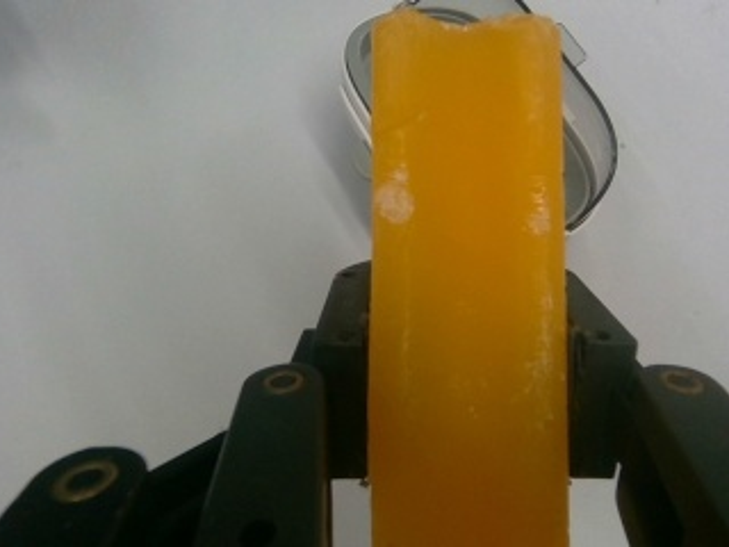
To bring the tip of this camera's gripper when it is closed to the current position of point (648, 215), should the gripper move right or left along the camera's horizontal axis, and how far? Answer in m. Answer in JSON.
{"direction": "right", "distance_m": 0.121}

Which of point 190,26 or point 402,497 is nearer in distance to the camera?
point 402,497

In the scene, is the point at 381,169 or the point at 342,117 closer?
the point at 381,169

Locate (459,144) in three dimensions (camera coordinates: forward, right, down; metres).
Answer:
(0.073, 0.014, -0.019)

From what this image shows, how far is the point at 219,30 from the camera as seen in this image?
0.278m

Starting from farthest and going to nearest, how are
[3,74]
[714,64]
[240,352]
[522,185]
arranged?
[3,74], [714,64], [240,352], [522,185]

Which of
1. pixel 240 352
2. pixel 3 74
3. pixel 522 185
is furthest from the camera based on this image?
pixel 3 74

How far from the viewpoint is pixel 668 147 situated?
0.790 ft

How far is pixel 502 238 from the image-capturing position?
7.2cm

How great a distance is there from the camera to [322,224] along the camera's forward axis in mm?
242

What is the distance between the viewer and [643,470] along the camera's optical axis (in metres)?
0.065

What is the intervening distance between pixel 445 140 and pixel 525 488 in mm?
53

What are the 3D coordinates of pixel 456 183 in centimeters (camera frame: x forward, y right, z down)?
(7.3, 1.4, -1.4)

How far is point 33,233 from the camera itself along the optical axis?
25.2 centimetres

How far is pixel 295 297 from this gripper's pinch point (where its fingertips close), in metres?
0.132

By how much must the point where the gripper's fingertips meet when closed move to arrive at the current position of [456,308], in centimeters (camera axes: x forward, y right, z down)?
(-3.8, -0.5, -0.3)

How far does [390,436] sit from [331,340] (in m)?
0.018

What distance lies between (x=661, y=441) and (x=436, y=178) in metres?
0.047

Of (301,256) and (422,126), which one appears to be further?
(301,256)

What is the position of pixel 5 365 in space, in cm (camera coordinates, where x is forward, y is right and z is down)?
(23.6, -16.0, 4.1)

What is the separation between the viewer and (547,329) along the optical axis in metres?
0.071

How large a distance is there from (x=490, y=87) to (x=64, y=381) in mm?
232

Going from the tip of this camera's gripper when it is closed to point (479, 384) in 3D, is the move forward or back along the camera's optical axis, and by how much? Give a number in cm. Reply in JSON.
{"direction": "back", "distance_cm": 4.0}

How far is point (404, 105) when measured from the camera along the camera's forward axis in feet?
0.247

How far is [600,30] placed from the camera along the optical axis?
0.862ft

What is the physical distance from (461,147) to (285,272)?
6.78 inches

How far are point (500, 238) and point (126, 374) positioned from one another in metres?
0.208
